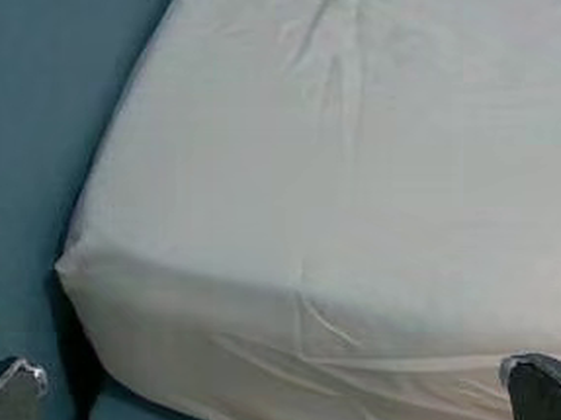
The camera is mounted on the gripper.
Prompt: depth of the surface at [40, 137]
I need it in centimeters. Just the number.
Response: 51.1

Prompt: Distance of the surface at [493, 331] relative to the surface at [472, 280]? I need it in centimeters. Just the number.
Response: 3.5

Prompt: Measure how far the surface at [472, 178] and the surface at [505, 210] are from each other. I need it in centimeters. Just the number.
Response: 3.4

